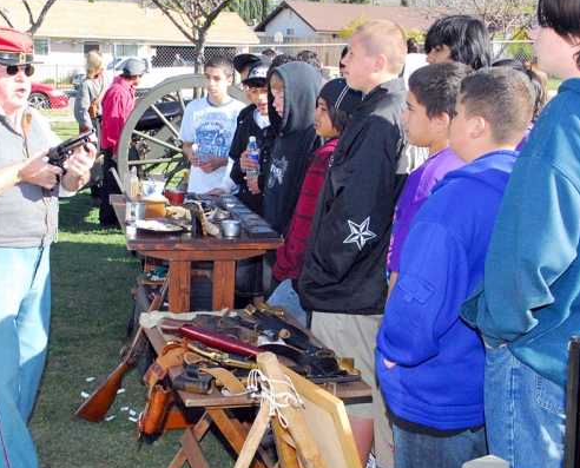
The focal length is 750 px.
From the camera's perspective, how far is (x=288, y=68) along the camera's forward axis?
4.40 metres

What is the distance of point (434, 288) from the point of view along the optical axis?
2.15 m

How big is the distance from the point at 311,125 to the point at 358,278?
55.7 inches

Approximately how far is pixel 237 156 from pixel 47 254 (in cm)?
238

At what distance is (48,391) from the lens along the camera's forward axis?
15.1ft

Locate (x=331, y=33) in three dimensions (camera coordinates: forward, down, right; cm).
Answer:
(5867, -1546, 323)

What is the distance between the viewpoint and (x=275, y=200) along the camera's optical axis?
4.59 meters

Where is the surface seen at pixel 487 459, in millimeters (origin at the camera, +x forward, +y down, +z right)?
(1261, 380, 333)

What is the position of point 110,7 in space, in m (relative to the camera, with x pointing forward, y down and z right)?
(45.57, -13.52, -10.74)

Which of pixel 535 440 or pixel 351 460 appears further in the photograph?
pixel 351 460

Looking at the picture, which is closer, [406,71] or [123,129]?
[406,71]

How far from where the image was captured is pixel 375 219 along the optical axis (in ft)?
10.3

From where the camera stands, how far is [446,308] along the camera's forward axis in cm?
218

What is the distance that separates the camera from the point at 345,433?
2259 mm

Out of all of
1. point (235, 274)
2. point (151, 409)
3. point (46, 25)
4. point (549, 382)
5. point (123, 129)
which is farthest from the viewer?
point (46, 25)

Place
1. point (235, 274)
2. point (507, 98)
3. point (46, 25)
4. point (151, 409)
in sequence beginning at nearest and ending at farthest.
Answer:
point (507, 98) → point (151, 409) → point (235, 274) → point (46, 25)

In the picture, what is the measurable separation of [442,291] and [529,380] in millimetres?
358

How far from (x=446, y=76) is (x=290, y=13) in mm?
61467

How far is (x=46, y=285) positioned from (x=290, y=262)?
3.81ft

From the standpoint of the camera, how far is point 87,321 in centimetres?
582

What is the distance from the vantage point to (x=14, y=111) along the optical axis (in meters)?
3.05

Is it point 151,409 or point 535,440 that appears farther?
point 151,409

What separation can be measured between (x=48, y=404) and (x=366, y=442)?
2037 millimetres
